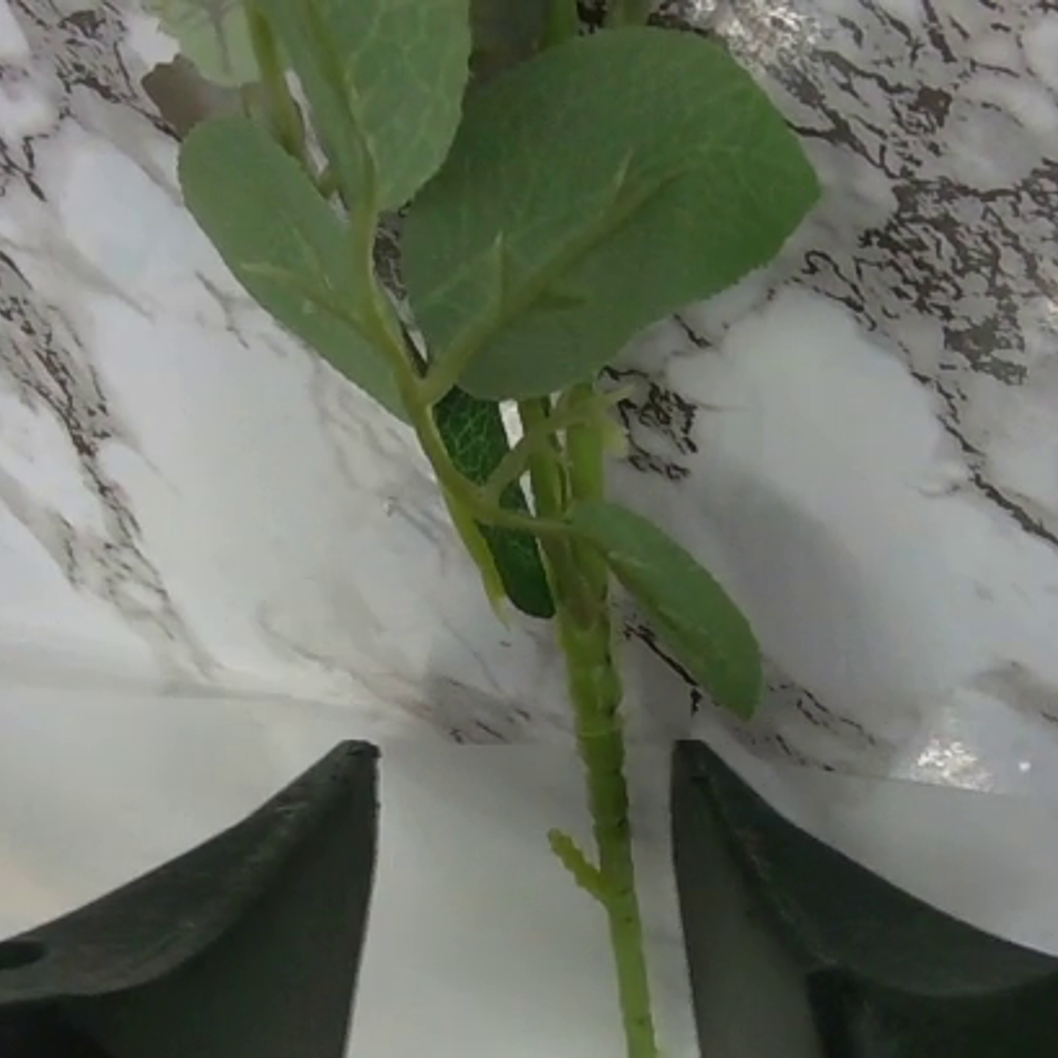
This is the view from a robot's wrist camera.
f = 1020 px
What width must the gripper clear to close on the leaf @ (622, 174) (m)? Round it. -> About 0.04 metres, judging by the image.
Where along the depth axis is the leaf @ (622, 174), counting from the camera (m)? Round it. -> Estimated at 0.09 metres.
